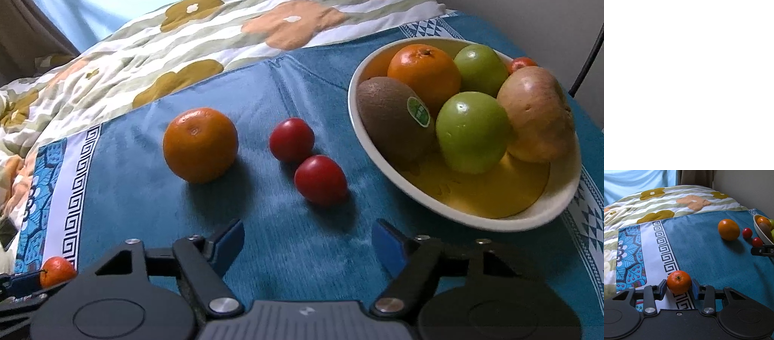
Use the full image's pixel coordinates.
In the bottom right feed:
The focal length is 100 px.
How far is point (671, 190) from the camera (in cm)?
85.8
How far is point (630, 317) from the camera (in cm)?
5.0
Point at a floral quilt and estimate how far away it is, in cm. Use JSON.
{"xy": [661, 203], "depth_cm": 70.0}
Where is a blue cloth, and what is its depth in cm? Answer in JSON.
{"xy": [701, 249], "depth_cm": 21.3}
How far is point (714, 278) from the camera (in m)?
0.17
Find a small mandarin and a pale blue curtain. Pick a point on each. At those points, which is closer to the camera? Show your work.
Small mandarin: pixel (679, 282), depth ≈ 13.4 cm
Pale blue curtain: pixel (627, 181), depth ≈ 88.6 cm
Depths: 13.4 < 88.6
Closer to the camera: small mandarin
